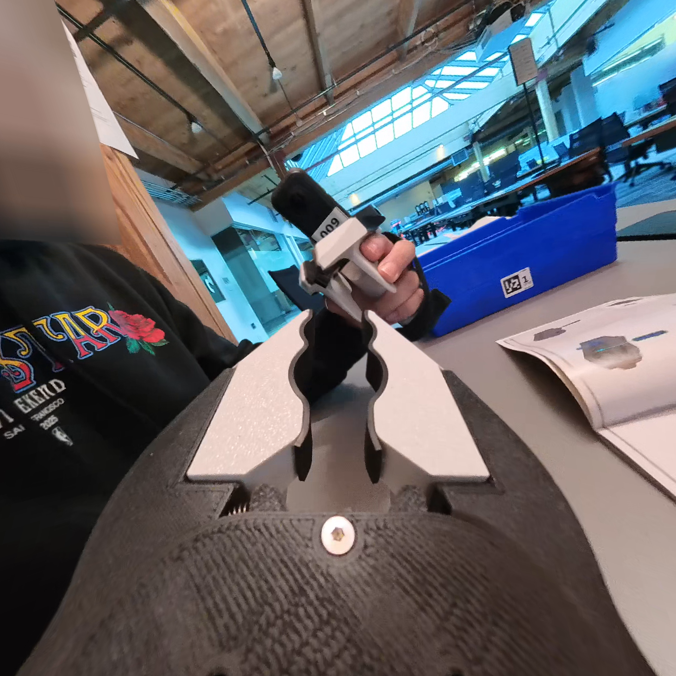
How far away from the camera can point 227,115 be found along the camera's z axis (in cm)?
405.7

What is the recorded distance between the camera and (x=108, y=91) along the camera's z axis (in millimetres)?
2895

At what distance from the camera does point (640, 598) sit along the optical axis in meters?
0.111

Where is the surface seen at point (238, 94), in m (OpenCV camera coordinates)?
(-1.228, -3.017, 3.515)

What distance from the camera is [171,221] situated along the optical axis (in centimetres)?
449.6

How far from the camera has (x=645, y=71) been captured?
4.176 meters

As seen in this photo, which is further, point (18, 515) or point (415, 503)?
point (18, 515)

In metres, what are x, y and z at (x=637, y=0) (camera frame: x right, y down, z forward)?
(4.411, -4.960, 4.173)

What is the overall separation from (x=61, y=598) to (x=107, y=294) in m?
0.260

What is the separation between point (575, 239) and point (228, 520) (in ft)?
1.640

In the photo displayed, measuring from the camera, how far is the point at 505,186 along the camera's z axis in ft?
14.546

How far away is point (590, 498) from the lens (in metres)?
0.150

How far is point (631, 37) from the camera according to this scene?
432.6 centimetres

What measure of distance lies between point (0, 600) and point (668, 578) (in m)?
0.323

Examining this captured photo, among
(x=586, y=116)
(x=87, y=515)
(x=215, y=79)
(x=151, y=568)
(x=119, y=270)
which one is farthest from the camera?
(x=586, y=116)

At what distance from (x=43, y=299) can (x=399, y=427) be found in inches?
12.85

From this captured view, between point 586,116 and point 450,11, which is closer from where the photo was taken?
point 450,11
